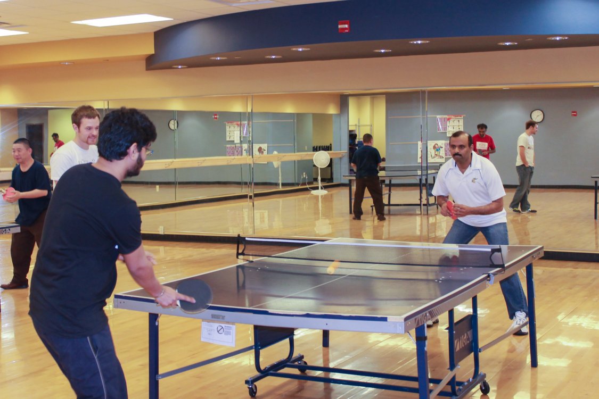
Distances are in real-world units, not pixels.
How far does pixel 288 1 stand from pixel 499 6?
2289mm

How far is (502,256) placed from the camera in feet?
13.8

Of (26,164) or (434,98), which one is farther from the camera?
(434,98)

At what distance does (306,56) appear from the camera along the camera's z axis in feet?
30.1

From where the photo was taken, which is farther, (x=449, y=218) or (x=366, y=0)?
(x=449, y=218)

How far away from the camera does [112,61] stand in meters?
10.8

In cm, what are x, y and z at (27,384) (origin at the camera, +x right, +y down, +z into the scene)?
(-171, 116, 440)

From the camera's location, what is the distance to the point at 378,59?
918 cm

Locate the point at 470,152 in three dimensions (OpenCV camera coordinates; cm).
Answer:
(130, -36, 532)

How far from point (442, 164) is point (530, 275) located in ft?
15.3

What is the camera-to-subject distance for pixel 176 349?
5113 mm

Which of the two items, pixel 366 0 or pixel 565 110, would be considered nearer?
pixel 366 0

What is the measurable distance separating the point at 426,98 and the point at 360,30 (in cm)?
164

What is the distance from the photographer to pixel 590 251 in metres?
8.50

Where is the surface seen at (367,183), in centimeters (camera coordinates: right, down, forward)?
(105, -25, 1088)

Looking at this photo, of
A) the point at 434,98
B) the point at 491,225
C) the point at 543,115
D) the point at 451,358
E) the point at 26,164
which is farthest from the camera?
the point at 543,115

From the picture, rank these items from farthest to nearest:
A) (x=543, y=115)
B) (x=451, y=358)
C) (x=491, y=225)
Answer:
(x=543, y=115) > (x=491, y=225) > (x=451, y=358)

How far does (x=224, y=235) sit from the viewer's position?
10.3 meters

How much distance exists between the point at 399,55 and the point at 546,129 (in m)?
2.79

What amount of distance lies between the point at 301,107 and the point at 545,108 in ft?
12.6

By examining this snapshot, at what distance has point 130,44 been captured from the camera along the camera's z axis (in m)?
10.0

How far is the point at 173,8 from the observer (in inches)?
323

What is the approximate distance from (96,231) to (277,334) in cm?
220
